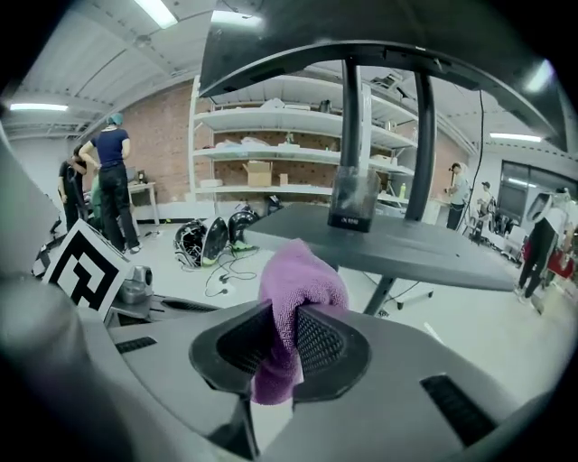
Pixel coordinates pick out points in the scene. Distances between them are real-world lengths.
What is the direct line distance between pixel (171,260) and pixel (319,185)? ~7.3 feet
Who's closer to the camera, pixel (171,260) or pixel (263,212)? pixel (171,260)
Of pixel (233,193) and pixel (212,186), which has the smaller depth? pixel (212,186)
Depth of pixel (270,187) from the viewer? ~4.8 feet
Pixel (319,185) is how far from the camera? ~7.0 feet
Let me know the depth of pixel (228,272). ~3.4 feet
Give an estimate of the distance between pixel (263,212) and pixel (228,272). ~2.7 feet
